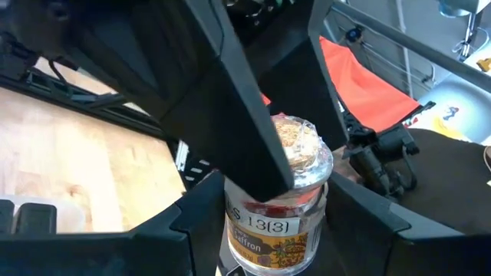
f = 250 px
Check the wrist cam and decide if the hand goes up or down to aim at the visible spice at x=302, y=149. up
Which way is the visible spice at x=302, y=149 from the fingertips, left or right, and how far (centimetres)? right: 0.8
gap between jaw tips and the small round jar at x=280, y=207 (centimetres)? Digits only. 2.8
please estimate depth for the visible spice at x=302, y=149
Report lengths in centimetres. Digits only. 8.2
